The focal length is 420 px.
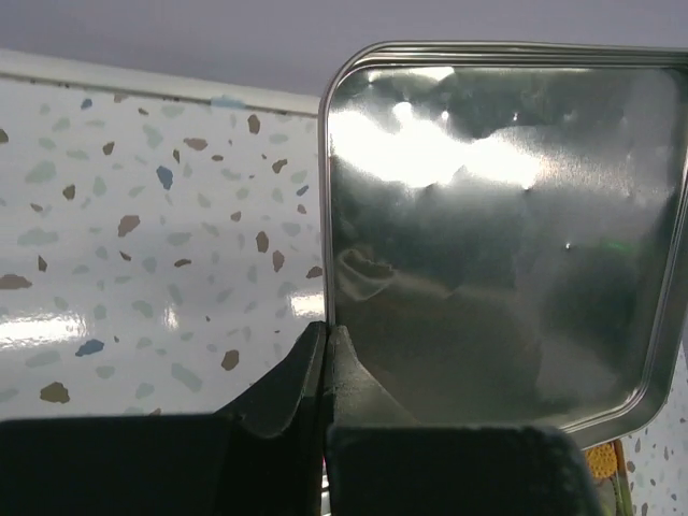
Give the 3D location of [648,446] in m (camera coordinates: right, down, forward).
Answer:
(0.455, 0.283, 0.633)

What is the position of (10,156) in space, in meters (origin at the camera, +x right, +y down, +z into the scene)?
(-0.262, -0.081, 0.318)

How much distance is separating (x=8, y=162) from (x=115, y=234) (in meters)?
0.090

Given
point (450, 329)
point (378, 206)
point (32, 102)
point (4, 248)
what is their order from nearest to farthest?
1. point (378, 206)
2. point (450, 329)
3. point (4, 248)
4. point (32, 102)

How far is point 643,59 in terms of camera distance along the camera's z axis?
0.159 m

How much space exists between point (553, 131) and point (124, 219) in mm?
328

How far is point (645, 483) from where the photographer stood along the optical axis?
2.025 ft

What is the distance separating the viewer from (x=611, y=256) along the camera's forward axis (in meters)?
0.188

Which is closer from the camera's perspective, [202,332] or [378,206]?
[378,206]

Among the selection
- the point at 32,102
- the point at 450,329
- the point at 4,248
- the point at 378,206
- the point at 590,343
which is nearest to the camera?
the point at 378,206

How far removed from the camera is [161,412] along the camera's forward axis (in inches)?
13.41

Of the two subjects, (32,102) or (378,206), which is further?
(32,102)

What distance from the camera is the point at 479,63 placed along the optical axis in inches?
5.46

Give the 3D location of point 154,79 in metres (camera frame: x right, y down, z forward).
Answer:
(-0.179, -0.166, 0.378)

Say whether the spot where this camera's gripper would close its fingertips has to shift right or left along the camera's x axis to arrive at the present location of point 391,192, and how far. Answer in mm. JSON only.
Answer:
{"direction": "right", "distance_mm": 22}

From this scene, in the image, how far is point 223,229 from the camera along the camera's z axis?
1.263ft

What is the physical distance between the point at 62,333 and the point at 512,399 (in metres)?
0.321

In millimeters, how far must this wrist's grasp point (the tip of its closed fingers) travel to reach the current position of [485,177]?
81

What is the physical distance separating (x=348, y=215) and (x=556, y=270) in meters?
0.099

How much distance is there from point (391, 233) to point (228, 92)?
0.329 m

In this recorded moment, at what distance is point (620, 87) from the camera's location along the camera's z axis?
0.160 m

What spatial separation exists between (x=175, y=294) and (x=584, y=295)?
1.009 ft

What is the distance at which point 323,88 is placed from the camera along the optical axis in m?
0.441

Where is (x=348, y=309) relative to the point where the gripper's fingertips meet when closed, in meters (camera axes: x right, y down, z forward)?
(0.007, -0.007, 0.004)

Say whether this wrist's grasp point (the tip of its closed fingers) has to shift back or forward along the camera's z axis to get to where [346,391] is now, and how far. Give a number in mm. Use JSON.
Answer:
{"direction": "back", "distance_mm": 63}

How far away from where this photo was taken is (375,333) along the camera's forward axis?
159mm

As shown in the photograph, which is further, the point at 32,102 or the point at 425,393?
the point at 32,102
